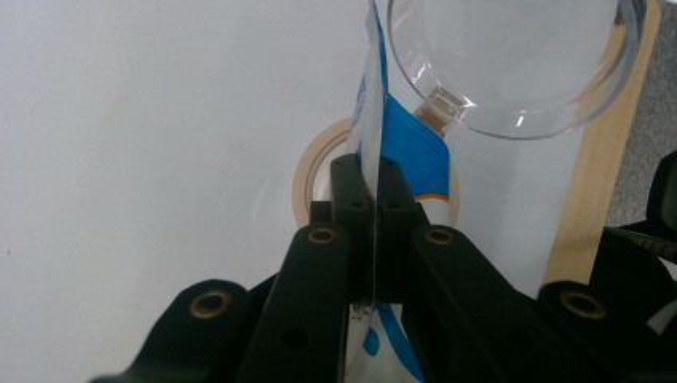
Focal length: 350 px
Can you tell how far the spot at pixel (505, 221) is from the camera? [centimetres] 25.7
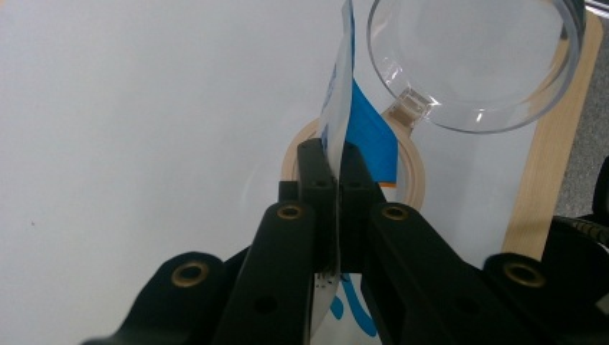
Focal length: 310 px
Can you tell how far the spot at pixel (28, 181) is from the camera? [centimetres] 26.8
